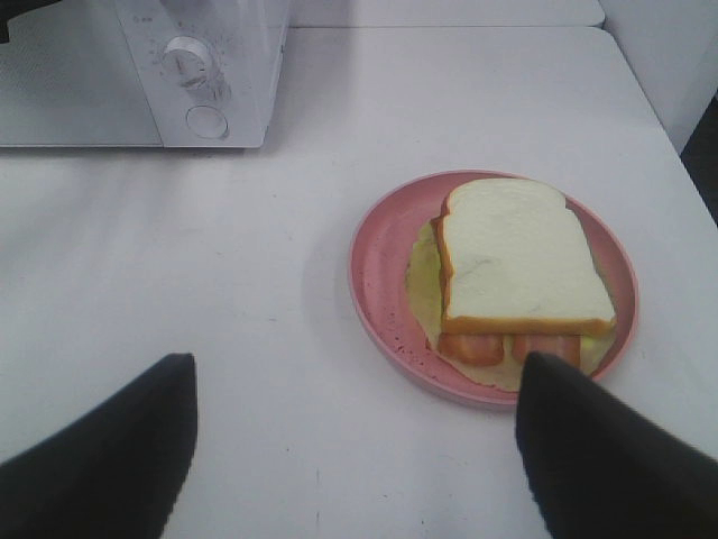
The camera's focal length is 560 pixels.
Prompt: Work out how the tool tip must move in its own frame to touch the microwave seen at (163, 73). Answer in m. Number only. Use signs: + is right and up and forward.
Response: (-0.152, +0.041, +0.384)

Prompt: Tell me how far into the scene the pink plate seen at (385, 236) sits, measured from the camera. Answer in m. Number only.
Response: 0.461

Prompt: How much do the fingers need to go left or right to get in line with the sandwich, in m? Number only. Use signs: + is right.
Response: +0.103

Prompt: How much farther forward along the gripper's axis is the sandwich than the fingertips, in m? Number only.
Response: 0.241

